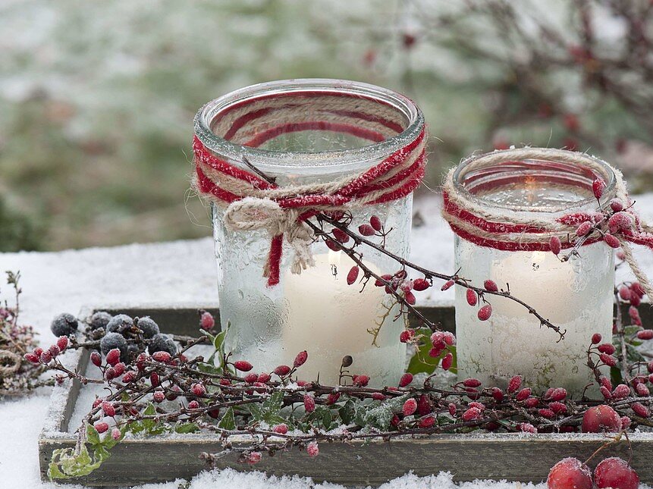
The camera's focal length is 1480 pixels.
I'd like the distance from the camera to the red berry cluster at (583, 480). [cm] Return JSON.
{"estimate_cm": 76.0}
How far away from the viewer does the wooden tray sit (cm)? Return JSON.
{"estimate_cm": 77.8}
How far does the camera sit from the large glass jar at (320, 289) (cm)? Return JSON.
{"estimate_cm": 80.3}
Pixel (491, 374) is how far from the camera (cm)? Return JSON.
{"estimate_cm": 82.4}
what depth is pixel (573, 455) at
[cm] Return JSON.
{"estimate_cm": 77.6}
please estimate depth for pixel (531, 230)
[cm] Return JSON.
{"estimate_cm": 77.9}
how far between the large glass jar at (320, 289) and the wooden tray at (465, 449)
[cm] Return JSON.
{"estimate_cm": 11.7}
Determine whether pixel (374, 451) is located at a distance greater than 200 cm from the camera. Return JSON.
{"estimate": false}
